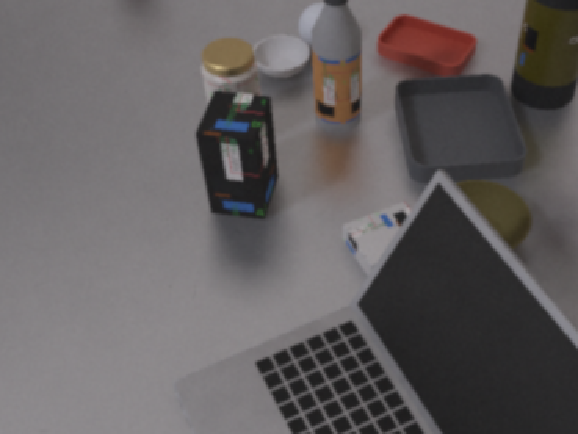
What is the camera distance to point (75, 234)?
0.98 m

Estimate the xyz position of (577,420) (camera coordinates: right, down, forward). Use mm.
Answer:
(232, 164, 638)

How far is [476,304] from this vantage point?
72.9cm

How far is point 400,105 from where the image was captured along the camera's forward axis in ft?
3.47

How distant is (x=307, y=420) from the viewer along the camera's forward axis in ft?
2.56

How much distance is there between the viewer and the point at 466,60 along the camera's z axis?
1.14m

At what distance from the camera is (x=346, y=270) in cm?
91.7

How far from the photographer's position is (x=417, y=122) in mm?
1071

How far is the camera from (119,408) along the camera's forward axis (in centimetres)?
81.9

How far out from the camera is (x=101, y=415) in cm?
81.5
